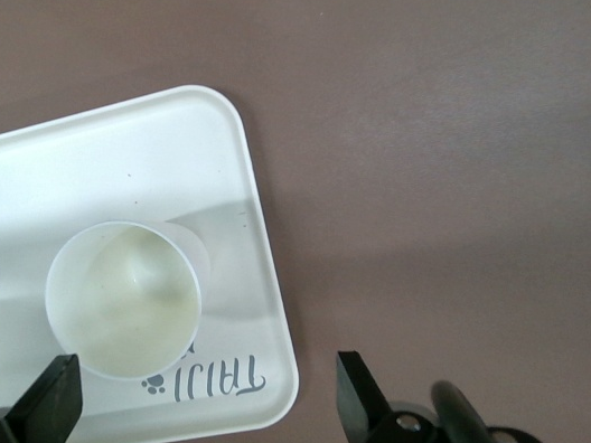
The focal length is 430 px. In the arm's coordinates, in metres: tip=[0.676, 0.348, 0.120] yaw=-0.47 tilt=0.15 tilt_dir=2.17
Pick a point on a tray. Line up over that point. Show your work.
Tray: at (162, 156)
Where the gripper would land: (243, 285)
Error right in the picture ≈ -0.051 m
Error up in the picture ≈ 0.086 m
Picture right, in the arm's axes = (cos(yaw), sin(yaw)) = (cos(-0.47), sin(-0.47)) = (0.892, -0.453)
Picture up, in the arm's axes = (-sin(yaw), cos(yaw)) = (0.453, 0.892)
Move = error right · picture right + error up · picture up = -0.051 · (0.892, -0.453) + 0.086 · (0.453, 0.892) = (-0.007, 0.100) m
Target = tip + move = (0.676, 0.348) + (-0.007, 0.100) = (0.669, 0.448) m
Length of the move = √((-0.007)² + 0.100²) = 0.100 m
Lined up already (within 0.02 m)? 0.100 ≥ 0.02, so no
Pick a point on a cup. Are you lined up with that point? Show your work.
Cup: at (125, 279)
Where the gripper would land: (243, 285)
Error right in the picture ≈ -0.078 m
Error up in the picture ≈ 0.004 m
Picture right, in the arm's axes = (cos(yaw), sin(yaw)) = (cos(-0.47), sin(-0.47)) = (0.892, -0.453)
Picture up, in the arm's axes = (-sin(yaw), cos(yaw)) = (0.453, 0.892)
Move = error right · picture right + error up · picture up = -0.078 · (0.892, -0.453) + 0.004 · (0.453, 0.892) = (-0.068, 0.039) m
Target = tip + move = (0.676, 0.348) + (-0.068, 0.039) = (0.608, 0.387) m
Length of the move = √((-0.068)² + 0.039²) = 0.078 m
Lined up (within 0.02 m)? 0.078 ≥ 0.02, so no
